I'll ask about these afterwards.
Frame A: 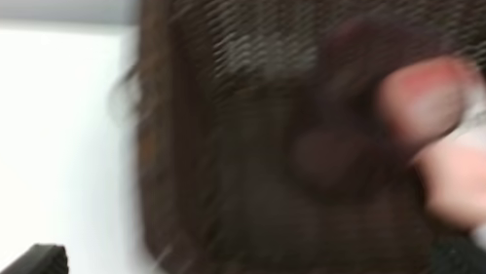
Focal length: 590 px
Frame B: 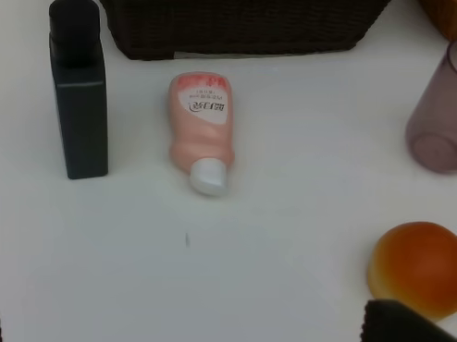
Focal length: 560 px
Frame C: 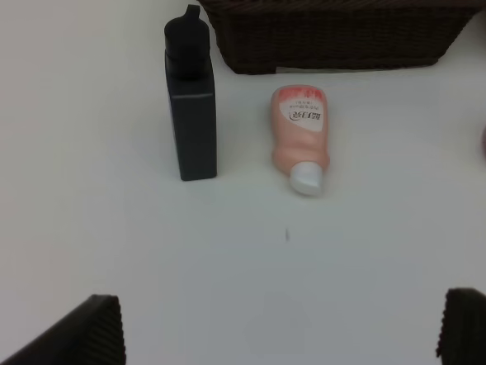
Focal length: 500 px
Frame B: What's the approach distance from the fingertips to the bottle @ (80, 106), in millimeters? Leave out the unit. 269
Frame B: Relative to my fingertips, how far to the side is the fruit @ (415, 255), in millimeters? right by 159
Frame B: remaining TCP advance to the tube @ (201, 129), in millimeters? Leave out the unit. 325
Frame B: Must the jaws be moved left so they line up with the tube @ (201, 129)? no
